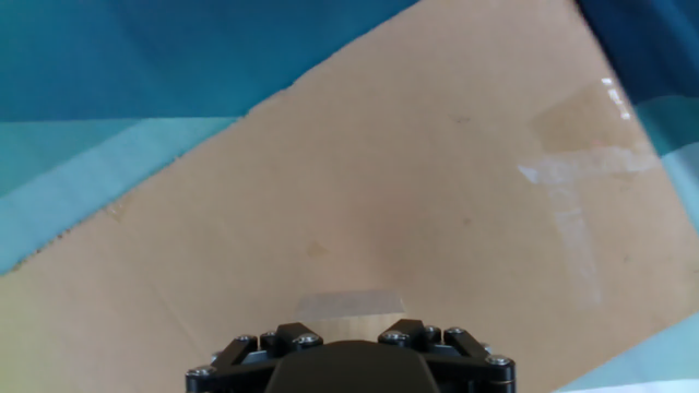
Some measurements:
Operator: What's the spatial distance between the spot at pixel (327, 84) and the spot at pixel (86, 300)? In millimeters, please. No need to be exact.
Robot: 235 mm
Operator: What's the spatial distance between the spot at pixel (352, 286) and the spot at pixel (200, 334)? In millimeters, please. No need to be exact.
Robot: 118 mm
Operator: What's the spatial distance between the spot at pixel (334, 222) and the spot at pixel (130, 307)? In millimeters, please. No need to be exact.
Robot: 162 mm
Operator: What's the distance to the spot at pixel (352, 286) from the camera position? In millimeters, please. No need to be exact.
Robot: 359 mm
Operator: Where along the depth axis is the spot at pixel (86, 300), counting from the camera? In millimeters, please. No need to be exact.
Robot: 362 mm
Operator: is the spot at pixel (130, 307) closer than 490 mm to the camera
Yes or no?
Robot: Yes
Operator: please estimate depth for the spot at pixel (121, 114)
In millimeters, please. No need to be exact.
Robot: 348 mm
